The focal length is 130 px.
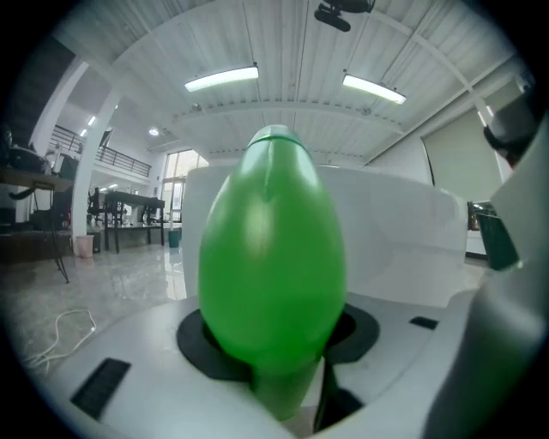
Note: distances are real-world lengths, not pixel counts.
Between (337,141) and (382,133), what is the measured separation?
1326 millimetres

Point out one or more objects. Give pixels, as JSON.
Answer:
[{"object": "bottle", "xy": [273, 258]}]

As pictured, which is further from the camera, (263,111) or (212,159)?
(212,159)

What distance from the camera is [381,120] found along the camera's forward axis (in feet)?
6.76

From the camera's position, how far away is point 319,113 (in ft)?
7.32

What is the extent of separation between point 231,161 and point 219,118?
231.4 cm

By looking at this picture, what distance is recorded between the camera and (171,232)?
2.00 metres

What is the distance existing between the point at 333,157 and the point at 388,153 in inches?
74.18

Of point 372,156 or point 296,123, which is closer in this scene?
point 296,123

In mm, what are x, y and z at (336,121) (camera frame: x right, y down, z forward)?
(1467, -2414, 2556)

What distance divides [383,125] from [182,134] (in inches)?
197.45

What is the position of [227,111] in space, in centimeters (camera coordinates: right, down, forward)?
(-103.0, -230.1, 216.7)

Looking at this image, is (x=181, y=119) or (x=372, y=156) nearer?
(x=181, y=119)

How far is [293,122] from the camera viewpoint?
2767 mm

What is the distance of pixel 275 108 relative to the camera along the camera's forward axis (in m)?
2.15

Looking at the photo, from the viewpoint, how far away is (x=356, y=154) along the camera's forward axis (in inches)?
155.23

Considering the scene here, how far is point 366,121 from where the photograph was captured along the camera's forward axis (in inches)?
84.10

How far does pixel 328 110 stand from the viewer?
83.15 inches
